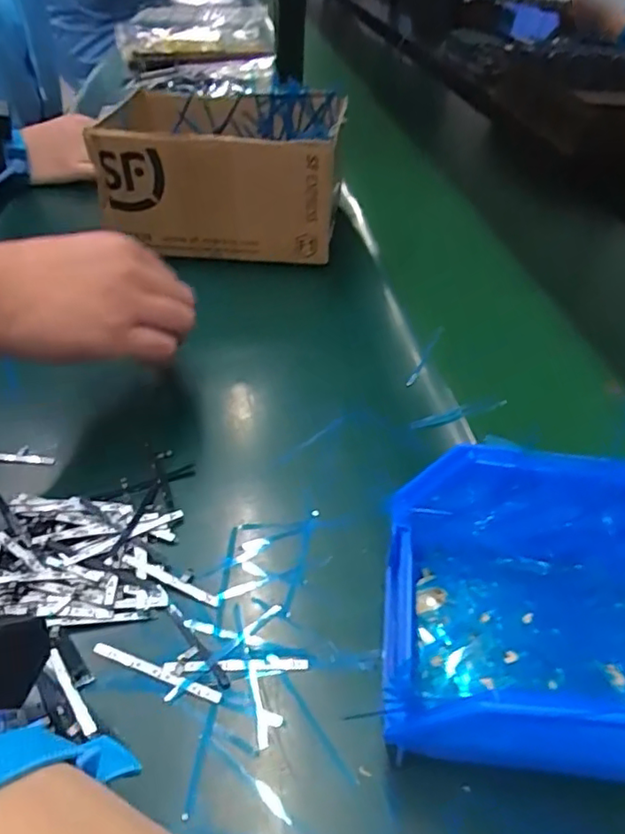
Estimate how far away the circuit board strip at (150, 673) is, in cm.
24.2
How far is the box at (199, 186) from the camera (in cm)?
53.8
